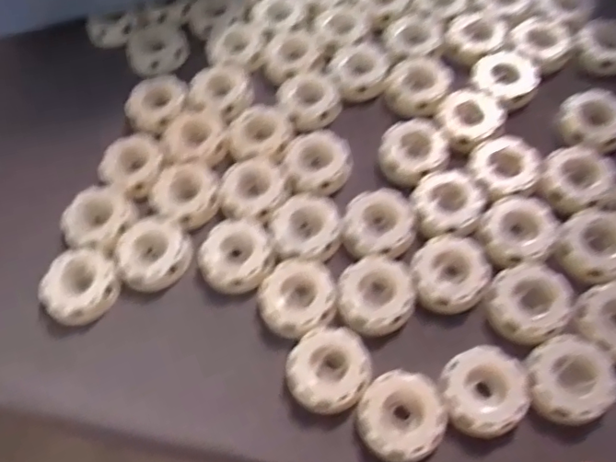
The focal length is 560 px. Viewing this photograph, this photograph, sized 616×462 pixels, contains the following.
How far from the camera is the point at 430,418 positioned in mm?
435

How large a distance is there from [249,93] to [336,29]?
135 mm

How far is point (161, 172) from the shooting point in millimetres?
567

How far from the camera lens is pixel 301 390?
1.477 ft

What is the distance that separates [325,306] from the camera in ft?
1.588

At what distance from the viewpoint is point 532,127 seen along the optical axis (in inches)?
25.71

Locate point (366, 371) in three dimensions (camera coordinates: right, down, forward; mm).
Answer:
(48, 115, 457)

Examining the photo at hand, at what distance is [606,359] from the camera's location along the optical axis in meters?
0.452

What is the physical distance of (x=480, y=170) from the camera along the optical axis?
0.550 metres

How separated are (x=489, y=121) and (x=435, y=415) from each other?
309 millimetres

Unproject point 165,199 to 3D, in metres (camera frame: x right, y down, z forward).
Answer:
(-0.140, -0.031, 0.546)

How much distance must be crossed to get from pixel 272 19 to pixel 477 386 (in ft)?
1.547

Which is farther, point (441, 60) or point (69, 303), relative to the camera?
point (441, 60)

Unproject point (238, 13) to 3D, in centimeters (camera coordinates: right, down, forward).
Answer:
(-8.6, -26.7, 68.3)

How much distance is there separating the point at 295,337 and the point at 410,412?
11.1cm

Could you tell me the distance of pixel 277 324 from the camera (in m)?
0.479

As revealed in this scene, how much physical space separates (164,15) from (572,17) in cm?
48.6

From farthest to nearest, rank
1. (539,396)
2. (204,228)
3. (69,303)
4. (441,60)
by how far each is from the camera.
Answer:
(441,60) > (204,228) > (69,303) > (539,396)

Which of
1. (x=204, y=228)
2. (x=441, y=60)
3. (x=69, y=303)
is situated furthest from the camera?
(x=441, y=60)

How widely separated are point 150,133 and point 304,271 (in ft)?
0.787

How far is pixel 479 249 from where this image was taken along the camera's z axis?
0.500m

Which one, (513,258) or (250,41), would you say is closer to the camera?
(513,258)

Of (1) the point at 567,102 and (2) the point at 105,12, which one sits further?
(2) the point at 105,12
